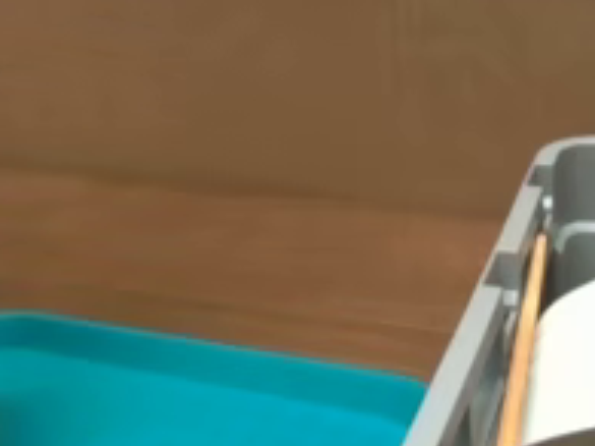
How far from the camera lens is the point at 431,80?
2.088 feet

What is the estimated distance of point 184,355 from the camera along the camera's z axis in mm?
492

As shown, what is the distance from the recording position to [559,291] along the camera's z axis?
0.464 metres

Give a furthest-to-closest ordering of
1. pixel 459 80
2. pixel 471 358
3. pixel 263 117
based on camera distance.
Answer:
pixel 263 117 > pixel 459 80 > pixel 471 358

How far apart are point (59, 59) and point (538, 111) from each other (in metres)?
0.367

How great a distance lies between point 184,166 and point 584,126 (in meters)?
0.301

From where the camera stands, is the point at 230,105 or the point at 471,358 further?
the point at 230,105

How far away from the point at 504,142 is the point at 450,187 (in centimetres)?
5.1

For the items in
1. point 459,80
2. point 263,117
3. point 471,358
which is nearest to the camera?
point 471,358

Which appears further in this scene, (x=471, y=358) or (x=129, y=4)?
(x=129, y=4)

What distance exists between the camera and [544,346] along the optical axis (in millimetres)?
304

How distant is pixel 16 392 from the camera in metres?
0.494

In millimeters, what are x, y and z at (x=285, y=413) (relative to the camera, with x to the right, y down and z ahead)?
(-5, 88, 452)

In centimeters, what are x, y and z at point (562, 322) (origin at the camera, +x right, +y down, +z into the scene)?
(8.3, 3.1, 30.3)

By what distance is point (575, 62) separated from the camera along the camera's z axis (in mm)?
589

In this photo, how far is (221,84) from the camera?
712 mm

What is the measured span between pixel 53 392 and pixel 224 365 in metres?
0.086

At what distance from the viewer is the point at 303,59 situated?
674 mm

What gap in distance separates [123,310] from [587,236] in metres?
0.265

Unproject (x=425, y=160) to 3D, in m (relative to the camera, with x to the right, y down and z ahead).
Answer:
(0.086, -0.040, 0.659)

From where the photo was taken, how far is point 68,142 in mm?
803

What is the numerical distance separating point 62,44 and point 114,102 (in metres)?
0.057
